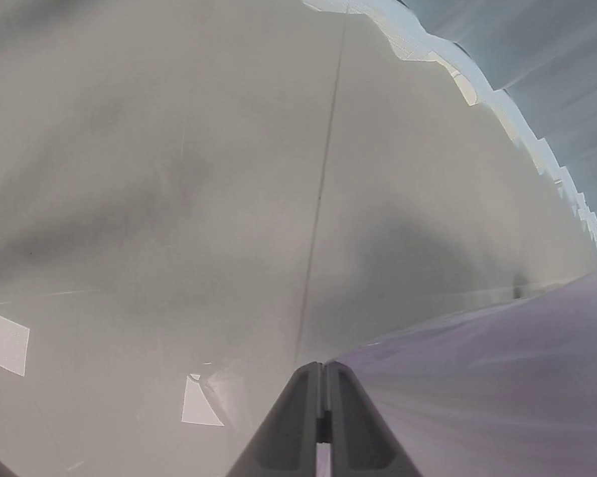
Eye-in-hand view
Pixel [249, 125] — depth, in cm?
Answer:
21.9 centimeters
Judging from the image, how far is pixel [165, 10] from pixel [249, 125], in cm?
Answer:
18.3 centimeters
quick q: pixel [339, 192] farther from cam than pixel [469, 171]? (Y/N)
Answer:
N
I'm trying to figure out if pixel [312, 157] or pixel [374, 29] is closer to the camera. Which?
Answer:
pixel [312, 157]
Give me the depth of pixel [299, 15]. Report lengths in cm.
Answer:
28.6 centimeters
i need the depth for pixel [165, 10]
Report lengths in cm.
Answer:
21.1 centimeters
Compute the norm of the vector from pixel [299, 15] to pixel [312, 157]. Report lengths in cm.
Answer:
23.2 centimeters
